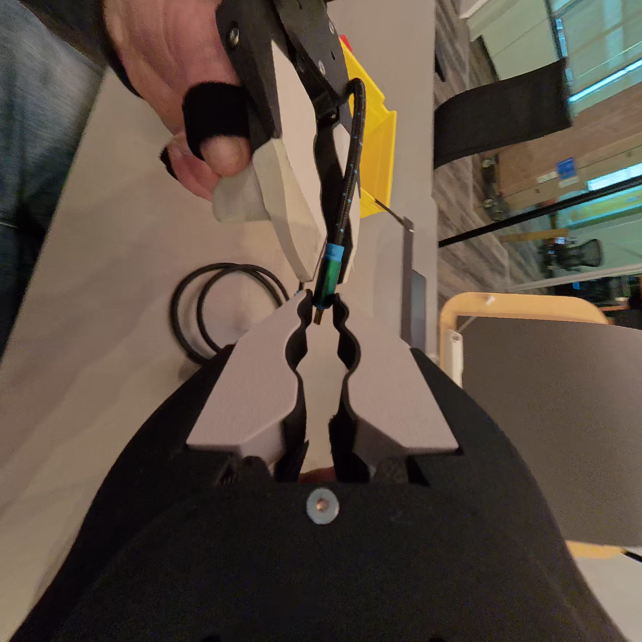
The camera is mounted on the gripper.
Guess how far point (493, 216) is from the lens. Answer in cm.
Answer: 356.2 centimeters
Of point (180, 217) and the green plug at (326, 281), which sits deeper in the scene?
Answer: point (180, 217)
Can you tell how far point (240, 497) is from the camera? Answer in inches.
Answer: 2.0 inches
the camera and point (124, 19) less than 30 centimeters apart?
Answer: yes
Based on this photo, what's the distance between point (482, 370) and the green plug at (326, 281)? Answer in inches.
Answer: 13.7 inches
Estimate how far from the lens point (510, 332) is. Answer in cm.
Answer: 39.2 centimeters
